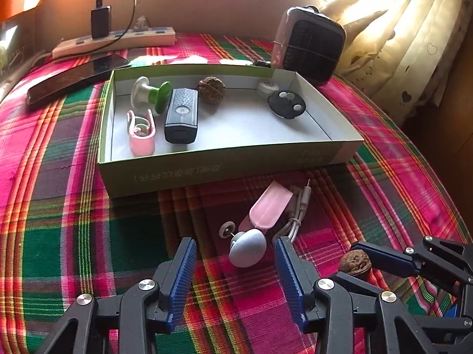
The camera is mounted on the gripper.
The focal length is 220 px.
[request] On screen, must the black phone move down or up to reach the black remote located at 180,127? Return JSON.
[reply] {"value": "down"}
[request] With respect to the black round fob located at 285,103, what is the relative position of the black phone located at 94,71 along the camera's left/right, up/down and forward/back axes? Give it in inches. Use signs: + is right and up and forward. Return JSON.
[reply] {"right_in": -9.9, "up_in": 2.4, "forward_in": -0.7}
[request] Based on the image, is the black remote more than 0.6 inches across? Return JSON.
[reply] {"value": true}
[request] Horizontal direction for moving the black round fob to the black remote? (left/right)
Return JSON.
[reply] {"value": "left"}
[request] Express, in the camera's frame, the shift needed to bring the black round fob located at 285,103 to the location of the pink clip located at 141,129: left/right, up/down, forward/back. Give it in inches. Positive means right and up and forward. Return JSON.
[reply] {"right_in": -5.4, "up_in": -2.0, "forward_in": -2.9}
